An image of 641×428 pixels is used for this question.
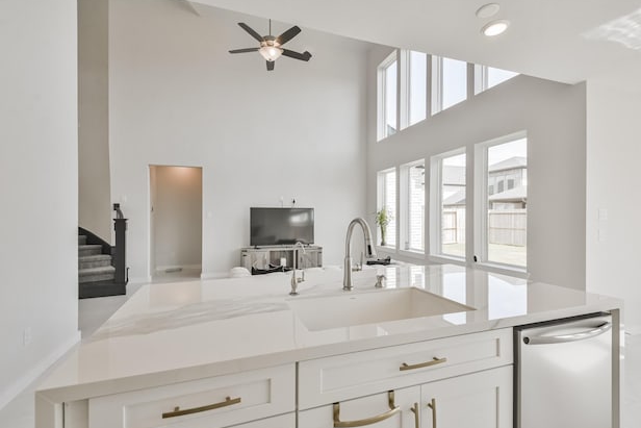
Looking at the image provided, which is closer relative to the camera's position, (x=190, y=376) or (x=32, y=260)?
(x=190, y=376)

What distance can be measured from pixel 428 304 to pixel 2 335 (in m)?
2.69

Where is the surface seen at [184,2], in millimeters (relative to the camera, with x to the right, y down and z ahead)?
(-2745, -4261, 6341)

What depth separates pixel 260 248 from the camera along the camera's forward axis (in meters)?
6.63

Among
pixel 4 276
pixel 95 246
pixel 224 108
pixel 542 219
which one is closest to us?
pixel 4 276

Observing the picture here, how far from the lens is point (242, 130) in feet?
22.4

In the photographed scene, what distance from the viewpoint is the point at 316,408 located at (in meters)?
0.90

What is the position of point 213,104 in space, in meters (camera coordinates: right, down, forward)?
(-2.27, -2.32, 6.66)

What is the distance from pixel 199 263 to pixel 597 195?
744 cm

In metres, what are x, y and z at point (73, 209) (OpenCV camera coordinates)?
(-2.44, -0.04, 3.06)

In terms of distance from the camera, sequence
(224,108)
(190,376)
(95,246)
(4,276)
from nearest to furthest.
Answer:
(190,376) → (4,276) → (95,246) → (224,108)

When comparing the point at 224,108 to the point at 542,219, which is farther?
the point at 224,108

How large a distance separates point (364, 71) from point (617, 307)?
7.52 meters

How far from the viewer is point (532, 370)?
1207 millimetres

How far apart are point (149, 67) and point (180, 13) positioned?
4.33ft

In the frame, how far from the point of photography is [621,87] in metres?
3.18

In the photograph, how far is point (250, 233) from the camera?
675cm

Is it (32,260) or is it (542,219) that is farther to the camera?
(542,219)

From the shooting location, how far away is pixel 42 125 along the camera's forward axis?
252 cm

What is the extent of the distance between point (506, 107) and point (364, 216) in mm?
4177

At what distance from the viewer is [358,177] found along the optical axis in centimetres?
765

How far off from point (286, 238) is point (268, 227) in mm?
464

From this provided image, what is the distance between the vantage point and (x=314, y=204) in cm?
731
